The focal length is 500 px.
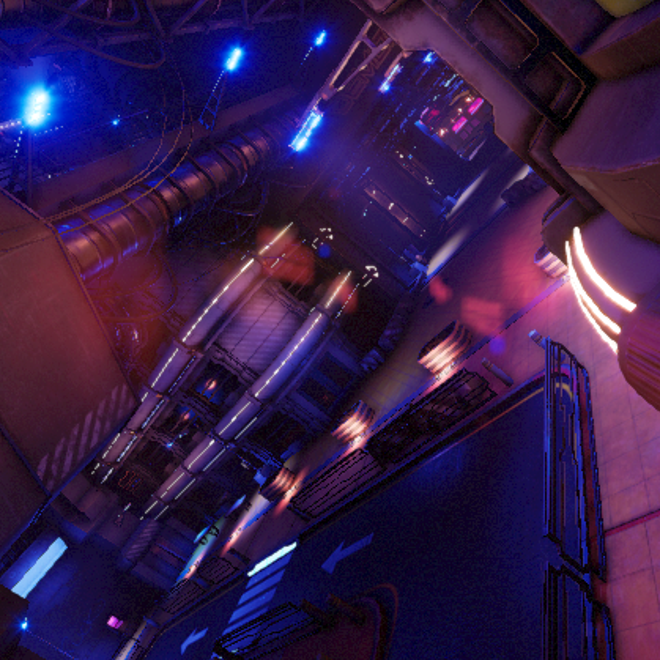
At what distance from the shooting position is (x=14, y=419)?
11092 millimetres

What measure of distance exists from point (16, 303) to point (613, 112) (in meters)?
11.3

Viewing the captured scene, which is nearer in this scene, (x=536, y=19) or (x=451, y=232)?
(x=536, y=19)

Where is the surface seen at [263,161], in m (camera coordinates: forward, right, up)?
(20.94, -2.60, 7.05)

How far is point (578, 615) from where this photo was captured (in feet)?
24.7

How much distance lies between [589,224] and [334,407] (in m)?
26.0

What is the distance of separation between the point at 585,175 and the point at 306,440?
2884cm

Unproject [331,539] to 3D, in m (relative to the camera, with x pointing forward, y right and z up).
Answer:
(18.15, 0.22, -7.13)

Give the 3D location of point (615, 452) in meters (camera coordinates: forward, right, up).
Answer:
(8.55, 5.11, -2.18)

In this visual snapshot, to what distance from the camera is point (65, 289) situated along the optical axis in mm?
11792

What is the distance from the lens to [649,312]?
7.29 ft

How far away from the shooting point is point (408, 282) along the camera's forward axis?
34.9m

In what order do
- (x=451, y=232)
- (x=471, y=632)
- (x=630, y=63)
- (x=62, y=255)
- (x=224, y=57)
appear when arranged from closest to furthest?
(x=630, y=63)
(x=471, y=632)
(x=62, y=255)
(x=224, y=57)
(x=451, y=232)

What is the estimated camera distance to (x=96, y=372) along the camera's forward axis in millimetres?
12746

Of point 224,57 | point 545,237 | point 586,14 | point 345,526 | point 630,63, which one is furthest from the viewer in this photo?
point 224,57

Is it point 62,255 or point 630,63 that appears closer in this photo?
point 630,63

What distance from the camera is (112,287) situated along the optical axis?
24.7 meters

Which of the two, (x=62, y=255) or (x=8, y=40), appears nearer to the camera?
(x=62, y=255)

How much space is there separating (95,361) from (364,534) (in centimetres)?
921

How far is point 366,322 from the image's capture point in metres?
32.0

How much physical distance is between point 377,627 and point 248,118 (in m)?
19.0

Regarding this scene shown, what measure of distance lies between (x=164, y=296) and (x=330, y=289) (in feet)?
29.4

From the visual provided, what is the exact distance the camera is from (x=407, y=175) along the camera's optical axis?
147 feet
